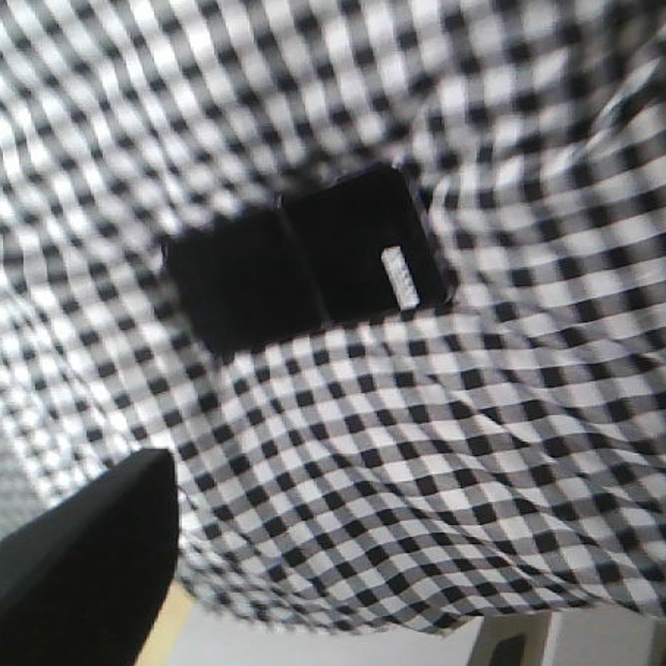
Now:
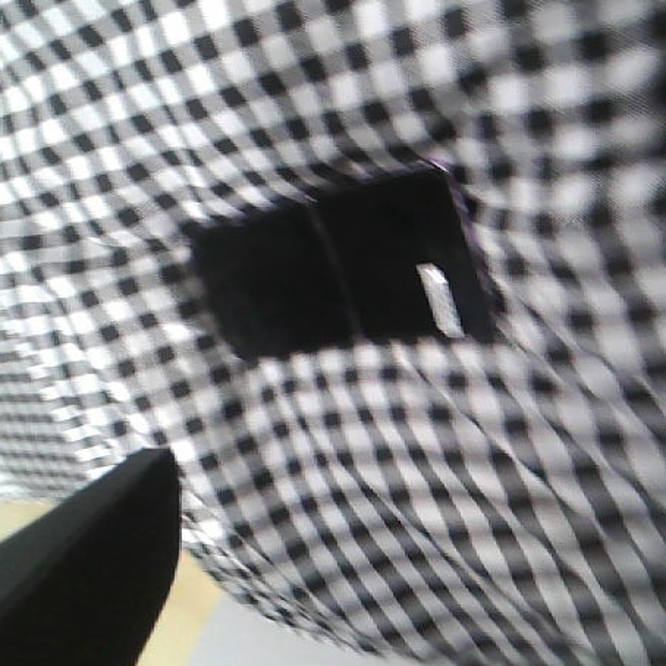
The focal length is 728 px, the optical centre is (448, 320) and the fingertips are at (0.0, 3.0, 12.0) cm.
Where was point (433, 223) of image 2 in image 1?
[391, 210]
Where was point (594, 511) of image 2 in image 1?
[545, 446]
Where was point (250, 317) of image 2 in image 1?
[220, 315]
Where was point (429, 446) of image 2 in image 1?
[397, 410]
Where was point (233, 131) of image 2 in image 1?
[210, 140]
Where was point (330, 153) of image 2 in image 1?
[299, 157]
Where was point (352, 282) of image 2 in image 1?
[318, 273]
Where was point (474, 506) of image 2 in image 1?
[441, 459]
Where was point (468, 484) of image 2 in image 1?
[434, 440]
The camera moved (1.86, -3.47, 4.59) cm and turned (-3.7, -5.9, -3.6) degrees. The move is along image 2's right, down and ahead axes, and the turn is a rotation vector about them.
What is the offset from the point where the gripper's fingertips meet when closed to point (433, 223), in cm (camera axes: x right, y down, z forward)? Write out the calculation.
Same point in image 1: (391, 210)
Lens distortion: small
Corrected for the turn = (391, 210) rotated by (3.7, 5.9, 3.6) degrees = (474, 161)
Disparity in y = 161 - 223 = -62 px
Pixels from centre = 161 - 320 = -159 px
Depth = (focal length × move down - pixels from centre × move ahead) / disparity = (728 × (-3.47) - (-159) × 4.59) / (-62) = (-2526.16 - (-729.81)) / (-62) = -1796.35 / (-62) = 29.0 cm
Right of the camera = (x - centre x) × depth / focal length = (433 - 448) × 29.0 / 728 = -0.6 cm
Down from the camera = (y - centre y) × depth / focal length = (223 - 320) × 29.0 / 728 = -3.9 cm
From the fingertips = (right, down, depth) - fingertips = (-0.6, -3.9, 29.0) - (0.0, 3.0, 12.0) = (-0.6, -6.9, 17.0) cm
Would the fingertips close on that exact spot? no
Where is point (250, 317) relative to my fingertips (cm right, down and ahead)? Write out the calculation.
Same point in image 1: (220, 315)
Lens distortion: small
Corrected for the turn = (220, 315) rotated by (3.7, 5.9, 3.6) degrees = (302, 257)
Disparity in y = 257 - 317 = -60 px
Pixels from centre = 257 - 320 = -63 px
Depth = (focal length × move down - pixels from centre × move ahead) / disparity = (728 × (-3.47) - (-63) × 4.59) / (-60) = (-2526.16 - (-289.17)) / (-60) = -2236.99 / (-60) = 37.3 cm
Right of the camera = (x - centre x) × depth / focal length = (250 - 448) × 37.3 / 728 = -10.1 cm
Down from the camera = (y - centre y) × depth / focal length = (317 - 320) × 37.3 / 728 = -0.2 cm
From the fingertips = (right, down, depth) - fingertips = (-10.1, -0.2, 37.3) - (0.0, 3.0, 12.0) = (-10.1, -3.2, 25.3) cm
Would the fingertips close on that exact spot? no
